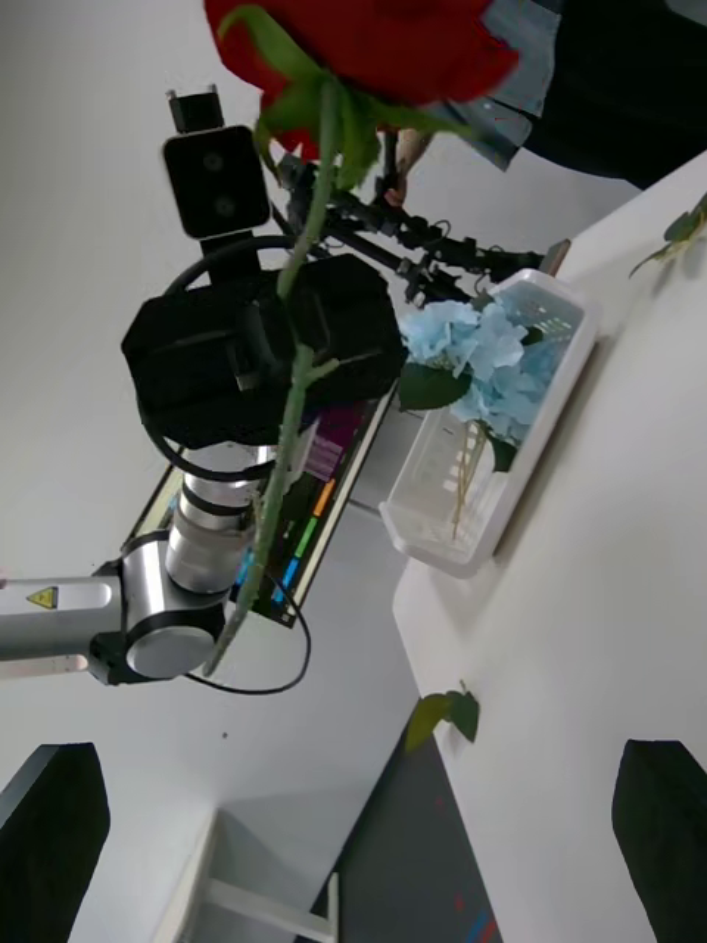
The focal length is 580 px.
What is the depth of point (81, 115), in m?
2.230
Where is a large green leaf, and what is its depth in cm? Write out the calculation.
Location: (416, 385)
Edges: (431, 408), (437, 368)
Size in the image = √((437 - 431)² + (408 - 368)²) = 40 px
Actual size ≈ 4.9 cm
Depth = focal length × actual size / size in the image = 580 × 4.9 / 40 = 71.0 cm
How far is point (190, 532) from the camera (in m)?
0.469
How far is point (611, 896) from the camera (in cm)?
33.7
